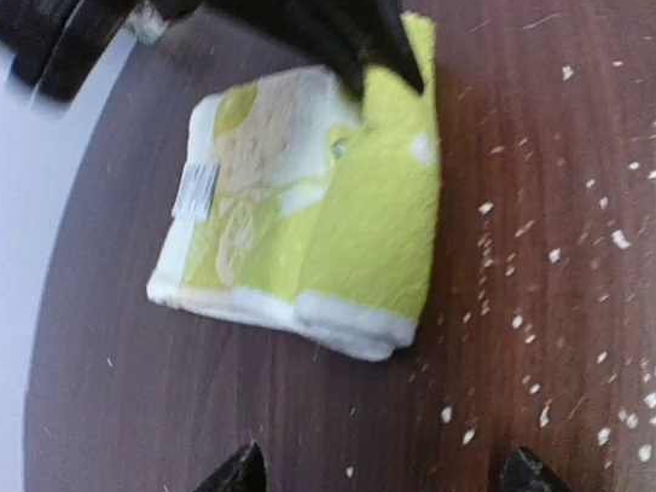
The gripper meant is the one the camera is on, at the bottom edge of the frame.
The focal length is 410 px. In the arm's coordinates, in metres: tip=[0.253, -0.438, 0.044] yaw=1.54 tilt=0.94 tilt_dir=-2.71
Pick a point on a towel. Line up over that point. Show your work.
Towel: pixel (311, 247)
Spot straight below the gripper: (432, 460)
Gap right in the picture ≈ -0.017 m
Gap up in the picture ≈ 0.061 m
Picture right, in the arm's axes = (cos(yaw), sin(yaw)) = (cos(1.54), sin(1.54)) = (0.031, 1.000)
Picture up, in the arm's axes = (-sin(yaw), cos(yaw)) = (-1.000, 0.031)
Move = gap right · picture right + gap up · picture up = -0.017 · (0.031, 1.000) + 0.061 · (-1.000, 0.031) = (-0.062, -0.015) m
New position = tip + move = (0.253, -0.438) + (-0.062, -0.015) = (0.191, -0.453) m
Distance to move = √((-0.062)² + (-0.015)²) = 0.064 m
Lined up to begin with (within 0.02 m)? 0.064 ≥ 0.02, so no
